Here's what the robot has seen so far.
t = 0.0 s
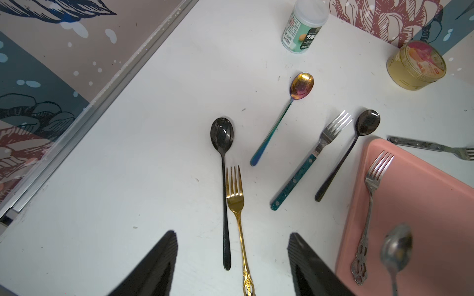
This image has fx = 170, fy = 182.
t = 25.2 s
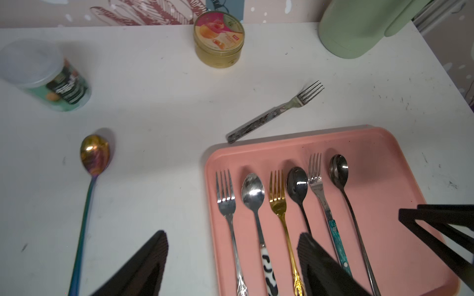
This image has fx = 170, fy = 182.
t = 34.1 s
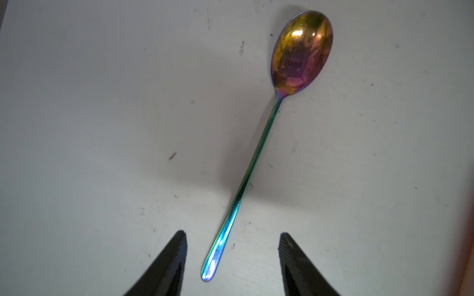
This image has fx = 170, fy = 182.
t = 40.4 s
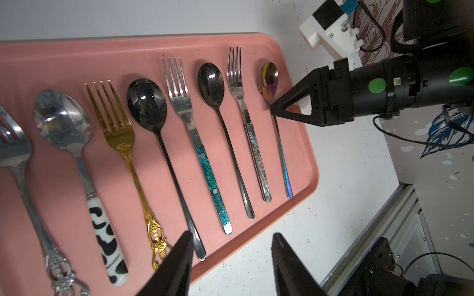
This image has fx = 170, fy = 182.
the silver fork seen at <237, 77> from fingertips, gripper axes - 0.005 m to the right / 0.059 m up / 0.213 m forward
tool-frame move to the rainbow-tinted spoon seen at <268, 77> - 0.056 m to the right / 0.058 m up / 0.224 m forward
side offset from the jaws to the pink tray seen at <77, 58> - 0.166 m to the left
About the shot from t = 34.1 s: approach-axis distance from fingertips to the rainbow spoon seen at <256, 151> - 0.060 m
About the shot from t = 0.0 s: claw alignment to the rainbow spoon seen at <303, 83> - 0.135 m to the right / 0.042 m up
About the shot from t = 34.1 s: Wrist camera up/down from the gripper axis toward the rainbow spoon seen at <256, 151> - Up
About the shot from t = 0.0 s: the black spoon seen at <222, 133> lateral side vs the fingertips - Left
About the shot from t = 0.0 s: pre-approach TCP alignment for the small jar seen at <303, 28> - 0.133 m to the right / 0.131 m up
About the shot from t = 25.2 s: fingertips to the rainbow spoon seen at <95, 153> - 0.246 m
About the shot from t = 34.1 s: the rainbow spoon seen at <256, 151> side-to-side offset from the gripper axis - 0.018 m to the right
